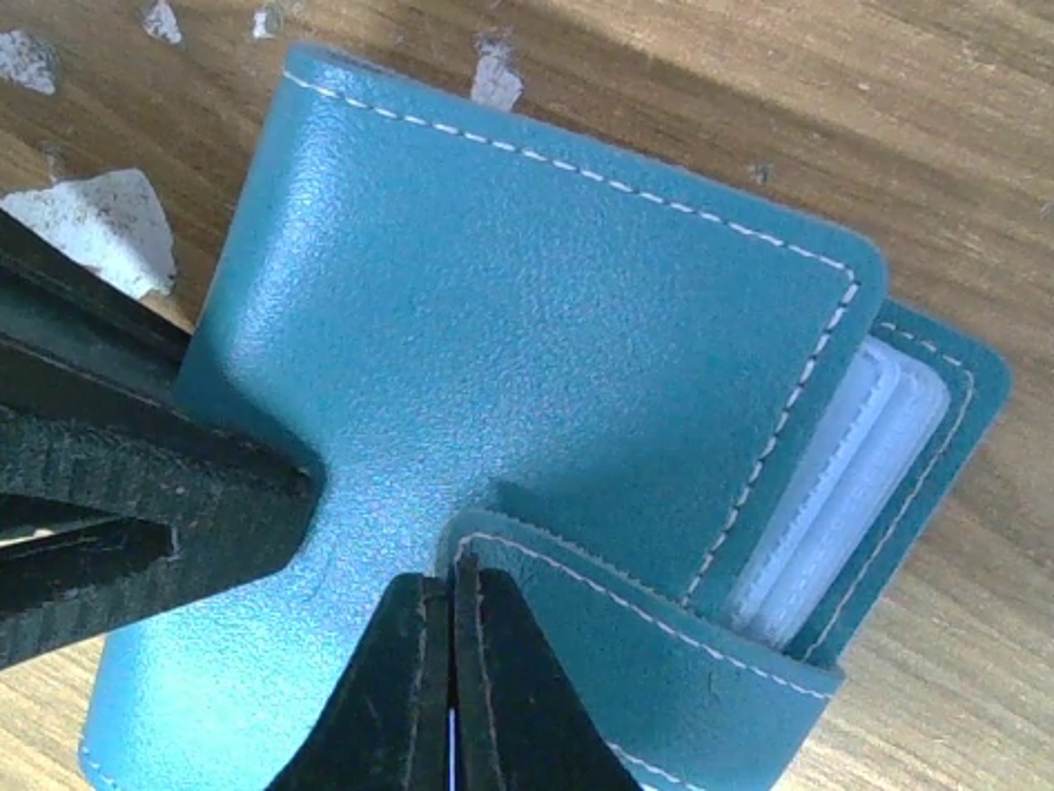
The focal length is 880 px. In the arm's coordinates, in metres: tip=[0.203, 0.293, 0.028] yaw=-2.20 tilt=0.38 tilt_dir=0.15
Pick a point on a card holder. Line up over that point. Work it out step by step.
Card holder: at (535, 342)
Where the gripper would land: (495, 539)
Error right in the image ≈ 0.008 m
Error up in the image ≈ 0.032 m
Image right, in the arm's axes = (cos(yaw), sin(yaw)) = (cos(-2.20), sin(-2.20)) = (-0.589, -0.808)
Image up, in the arm's axes = (-sin(yaw), cos(yaw)) = (0.808, -0.589)
Move = error right × image right + error up × image up = 0.008 × (-0.589, -0.808) + 0.032 × (0.808, -0.589) = (0.021, -0.025) m
Target = tip + move = (0.203, 0.293) + (0.021, -0.025) = (0.224, 0.268) m
Distance to move = √(0.021² + (-0.025)²) = 0.033 m
Already lined up (within 0.02 m)? 0.033 ≥ 0.02, so no
